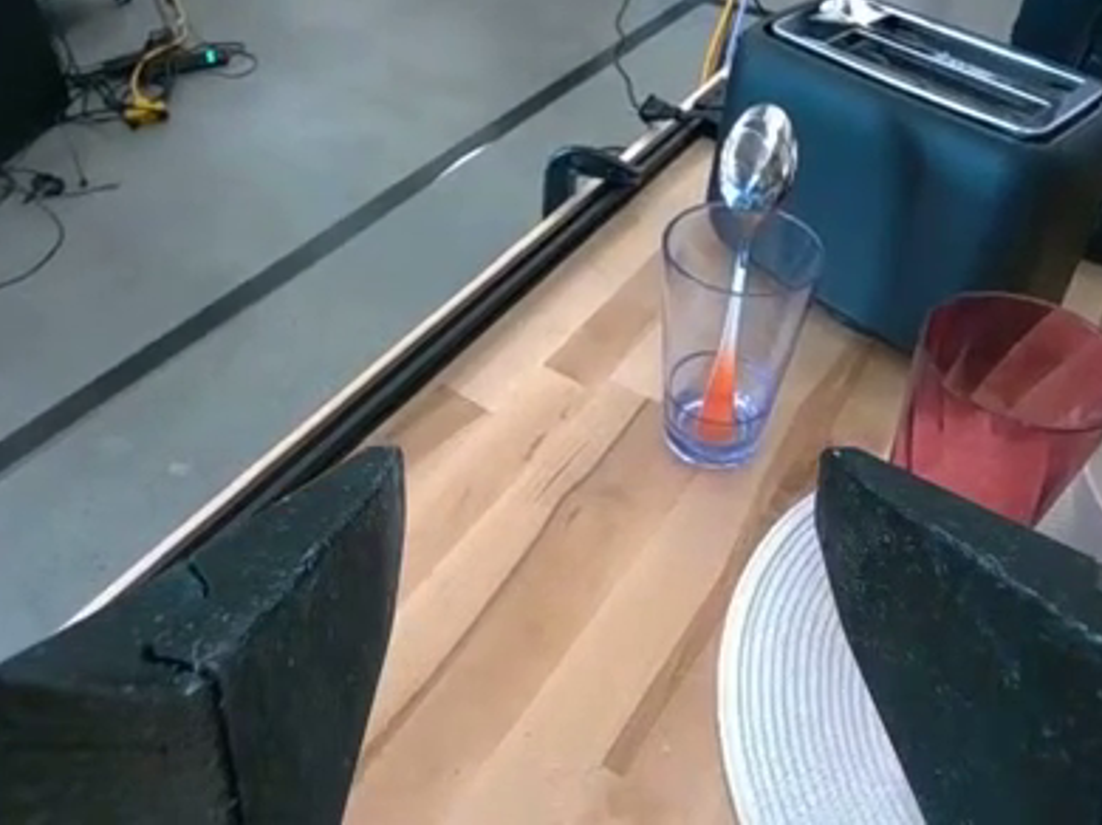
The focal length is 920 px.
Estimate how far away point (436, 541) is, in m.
0.52
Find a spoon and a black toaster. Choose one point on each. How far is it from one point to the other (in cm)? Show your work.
Spoon: at (758, 159), depth ≈ 51.7 cm
Black toaster: at (964, 137), depth ≈ 53.2 cm
Difference in the image plane ≈ 12.6 cm
Depth difference = 53.2 - 51.7 = 1.5 cm
Straight-line distance = √(difference in the image plane² + depth difference²) = √(12.6² + 1.5²) = 12.7 cm
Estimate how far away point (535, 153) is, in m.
2.38
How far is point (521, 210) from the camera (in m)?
2.19
